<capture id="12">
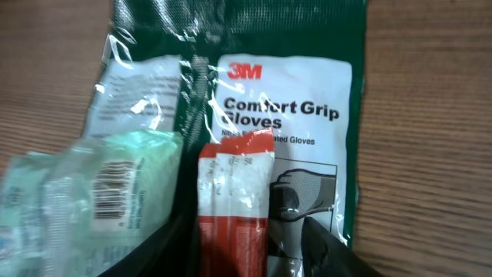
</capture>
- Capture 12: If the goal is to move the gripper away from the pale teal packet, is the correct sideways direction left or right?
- Right.
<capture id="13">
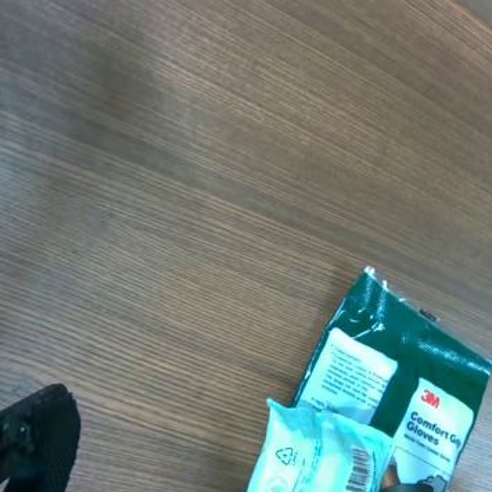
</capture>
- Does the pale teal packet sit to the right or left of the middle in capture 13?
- Right.
